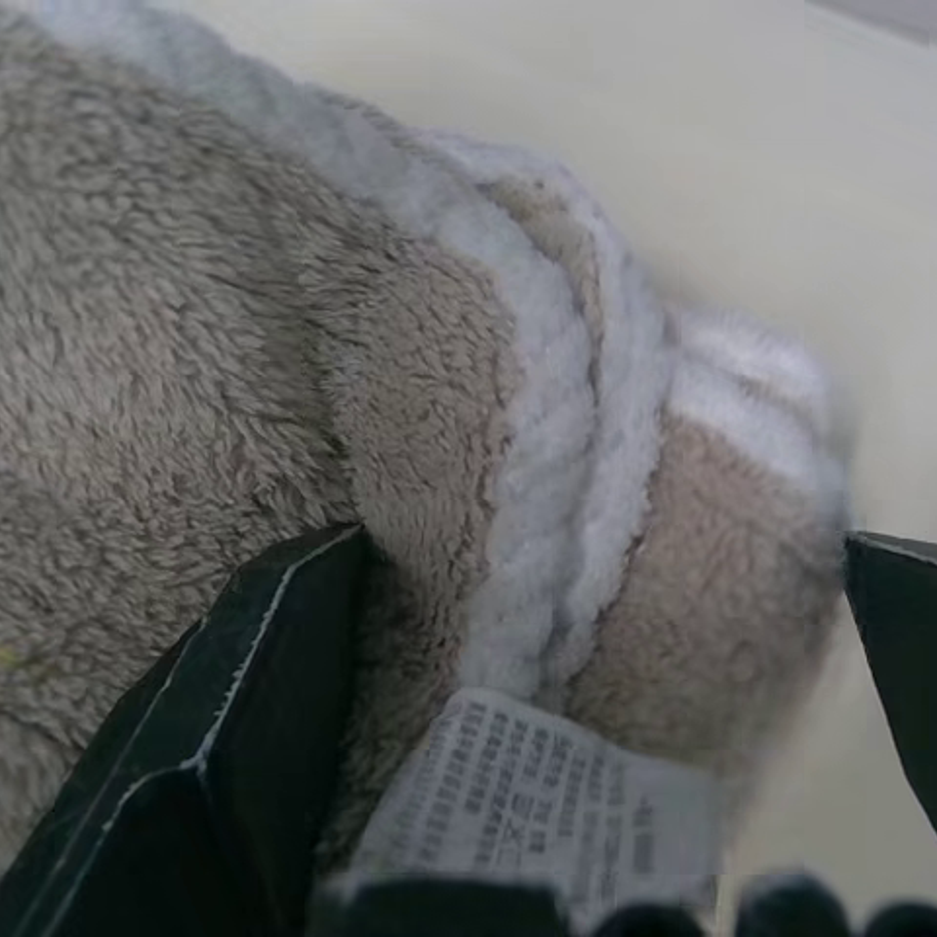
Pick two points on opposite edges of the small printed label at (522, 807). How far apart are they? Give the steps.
Real span ≈ 3.3 cm
Edge pixels: (392, 786), (720, 841)
Span in pixels = sqrt((720 - 392)^2 + (841 - 786)^2) = 333 px
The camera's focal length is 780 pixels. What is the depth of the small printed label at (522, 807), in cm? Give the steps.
Depth = focal length * real span / span in pixels = 780 * 3.3 / 333 = 7.7 cm
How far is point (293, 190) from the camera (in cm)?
8.9
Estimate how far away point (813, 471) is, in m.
0.095
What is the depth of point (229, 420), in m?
0.089
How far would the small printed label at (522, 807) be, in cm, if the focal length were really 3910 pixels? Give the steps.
Depth = focal length * real span / span in pixels = 3910 * 3.3 / 333 = 38.7 cm
